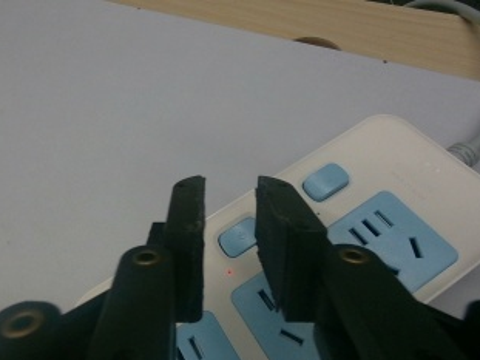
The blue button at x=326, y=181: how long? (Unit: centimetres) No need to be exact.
The longest measurement of the blue button at x=326, y=181 is around 2 centimeters.
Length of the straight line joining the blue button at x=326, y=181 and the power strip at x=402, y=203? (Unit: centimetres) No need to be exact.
The segment joining the blue button at x=326, y=181 and the power strip at x=402, y=203 has a length of 3 centimeters.
